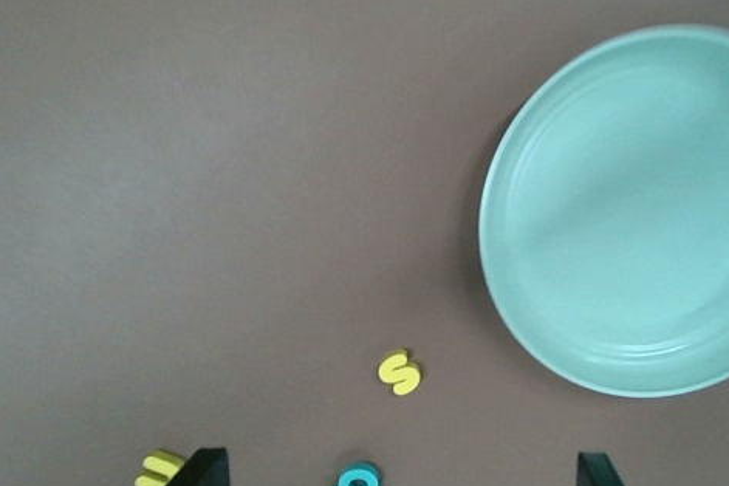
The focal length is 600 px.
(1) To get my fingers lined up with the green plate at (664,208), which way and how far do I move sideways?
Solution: 13.3 centimeters to the right.
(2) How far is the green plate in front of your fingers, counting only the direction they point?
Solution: Approximately 17.7 centimeters.
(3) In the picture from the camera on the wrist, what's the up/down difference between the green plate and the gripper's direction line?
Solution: 6.2 centimeters up.
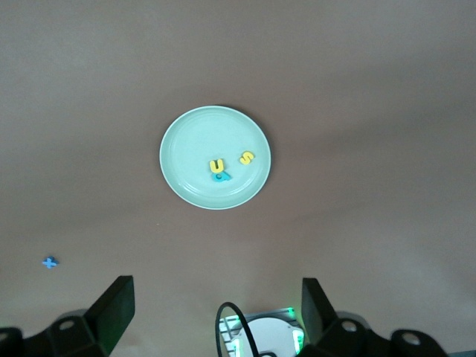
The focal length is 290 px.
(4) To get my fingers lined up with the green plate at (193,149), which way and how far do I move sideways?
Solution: 7.0 centimeters to the left.
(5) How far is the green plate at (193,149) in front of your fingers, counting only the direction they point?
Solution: Approximately 37.3 centimeters.
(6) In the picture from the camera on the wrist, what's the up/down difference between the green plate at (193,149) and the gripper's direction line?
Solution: 7.3 centimeters up.
